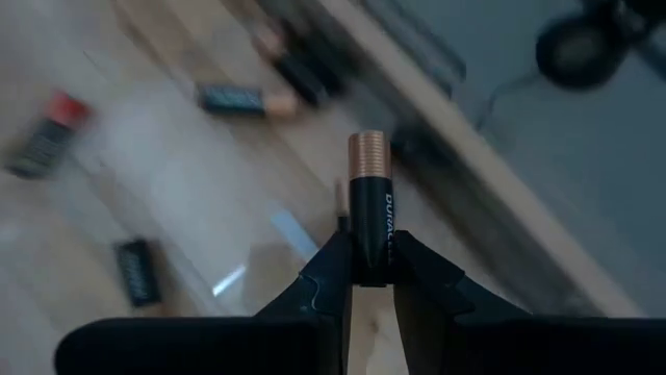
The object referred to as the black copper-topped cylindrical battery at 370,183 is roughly 48 millimeters long.
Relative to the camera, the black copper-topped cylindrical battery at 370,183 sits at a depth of 102 millimeters.
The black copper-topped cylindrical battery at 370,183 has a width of 13 millimeters.
